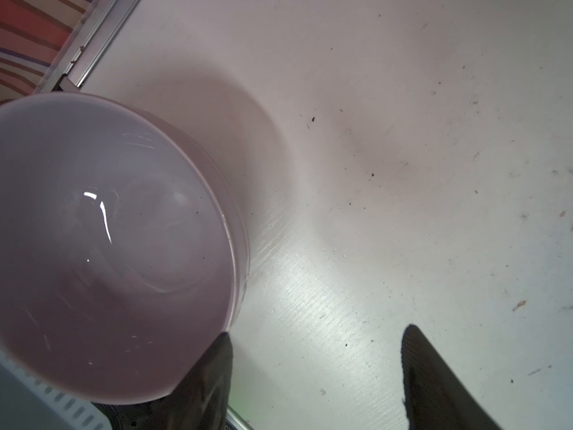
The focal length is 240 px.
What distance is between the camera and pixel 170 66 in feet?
0.55

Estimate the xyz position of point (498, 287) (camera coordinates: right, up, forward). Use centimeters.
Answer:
(15.6, -5.0, 16.7)

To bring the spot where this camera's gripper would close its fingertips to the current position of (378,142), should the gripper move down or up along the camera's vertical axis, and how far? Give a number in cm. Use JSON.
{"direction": "up", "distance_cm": 9.6}

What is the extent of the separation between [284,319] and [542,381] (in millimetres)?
207

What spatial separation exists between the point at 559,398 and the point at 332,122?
269 millimetres

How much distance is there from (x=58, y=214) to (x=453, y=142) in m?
0.26

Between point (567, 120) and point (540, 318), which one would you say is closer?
point (567, 120)

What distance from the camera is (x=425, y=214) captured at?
0.16m

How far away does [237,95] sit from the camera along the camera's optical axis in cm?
16.6

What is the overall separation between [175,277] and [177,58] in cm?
15.0

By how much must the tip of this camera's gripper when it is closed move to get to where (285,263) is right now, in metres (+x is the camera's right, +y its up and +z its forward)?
(-0.006, 0.015, 0.091)

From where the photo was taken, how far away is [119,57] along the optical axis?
0.17 meters

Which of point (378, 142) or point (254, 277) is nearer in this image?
point (378, 142)

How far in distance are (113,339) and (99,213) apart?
0.273ft

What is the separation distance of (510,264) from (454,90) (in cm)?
12.2

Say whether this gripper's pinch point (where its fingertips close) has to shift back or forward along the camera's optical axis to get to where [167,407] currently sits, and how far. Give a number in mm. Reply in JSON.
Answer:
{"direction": "back", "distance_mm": 31}

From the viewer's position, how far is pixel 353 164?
16.4 centimetres

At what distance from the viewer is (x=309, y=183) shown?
171 millimetres

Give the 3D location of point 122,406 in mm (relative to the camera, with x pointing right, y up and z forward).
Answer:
(-141, -155, 222)

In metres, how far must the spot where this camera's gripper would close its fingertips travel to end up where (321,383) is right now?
0.14

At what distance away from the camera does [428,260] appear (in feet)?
0.56

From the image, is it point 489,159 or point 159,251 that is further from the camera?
point 159,251

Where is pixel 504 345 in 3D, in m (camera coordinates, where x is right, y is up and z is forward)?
(0.168, -0.094, 0.175)

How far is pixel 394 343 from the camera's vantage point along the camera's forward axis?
18.7cm

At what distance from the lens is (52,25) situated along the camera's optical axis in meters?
0.20
